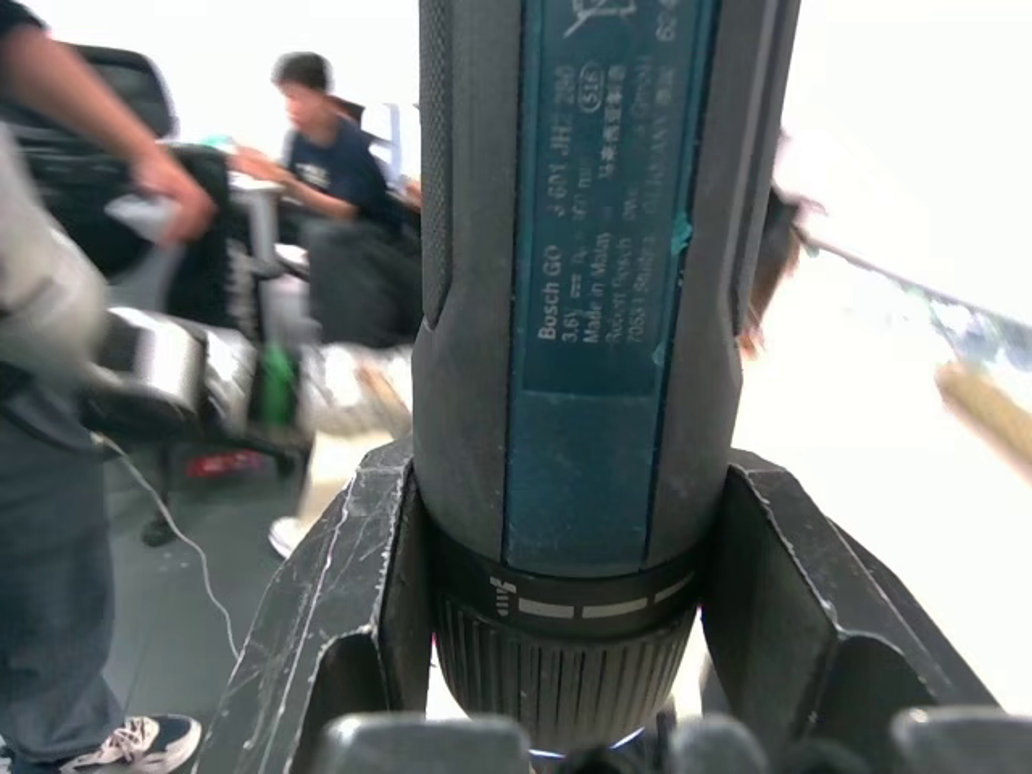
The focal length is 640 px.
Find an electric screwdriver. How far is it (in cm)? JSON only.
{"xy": [600, 133], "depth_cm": 5.5}
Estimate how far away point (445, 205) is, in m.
0.06
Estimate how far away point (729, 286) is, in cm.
6.2
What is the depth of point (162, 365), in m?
0.30
